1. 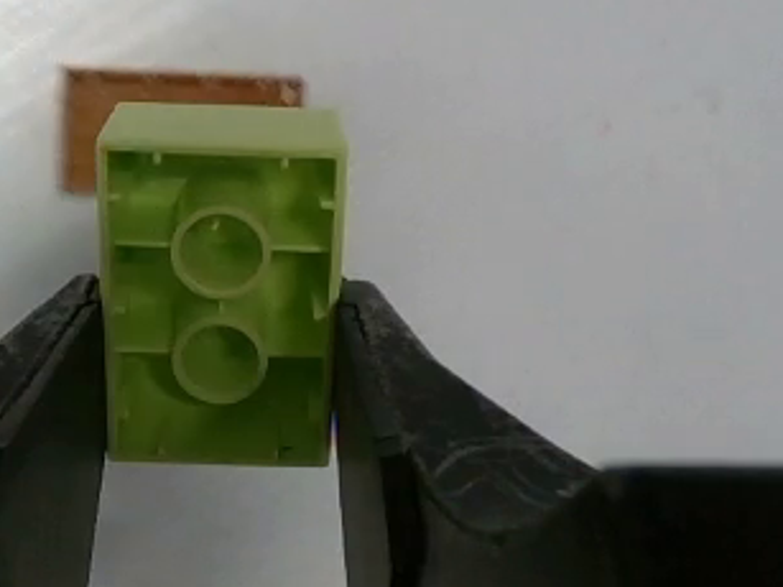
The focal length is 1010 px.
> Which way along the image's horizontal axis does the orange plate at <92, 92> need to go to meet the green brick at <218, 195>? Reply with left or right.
right
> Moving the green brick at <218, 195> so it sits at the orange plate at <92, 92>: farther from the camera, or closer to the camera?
farther
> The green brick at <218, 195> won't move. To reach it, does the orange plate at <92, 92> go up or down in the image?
down
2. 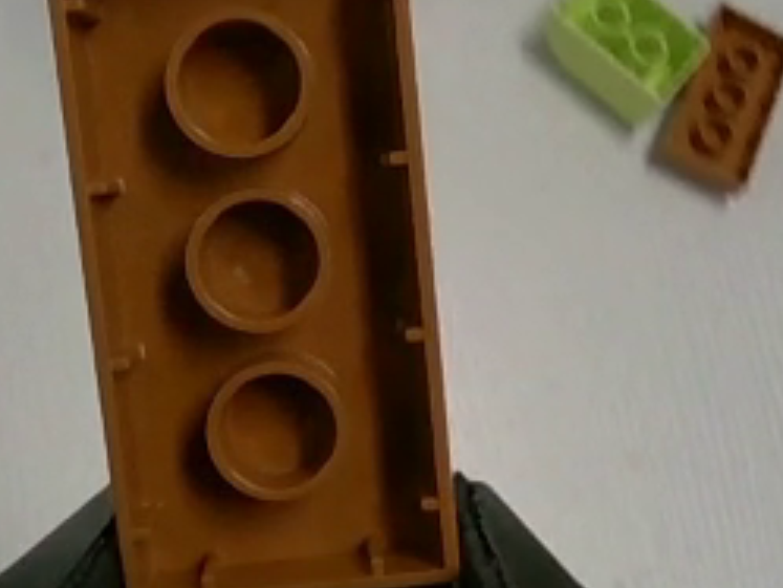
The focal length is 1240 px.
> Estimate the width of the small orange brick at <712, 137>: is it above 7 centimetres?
no
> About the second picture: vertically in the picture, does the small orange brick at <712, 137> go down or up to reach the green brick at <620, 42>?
up
